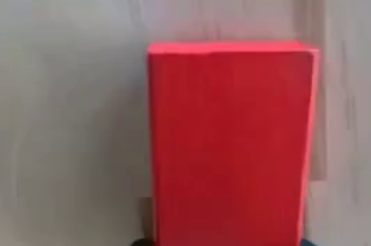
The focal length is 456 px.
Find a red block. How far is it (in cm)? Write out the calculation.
Position in the image: (230, 181)
Edges: (153, 186), (307, 183)
Size in pixels = √((307 − 153)² + (186 − 183)²) = 154 px
Actual size ≈ 2.9 cm
Depth = focal length × actual size / size in pixels = 456 × 2.9 / 154 = 8.6 cm
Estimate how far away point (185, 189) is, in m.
0.085
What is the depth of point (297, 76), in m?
0.078
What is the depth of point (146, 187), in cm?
9.7
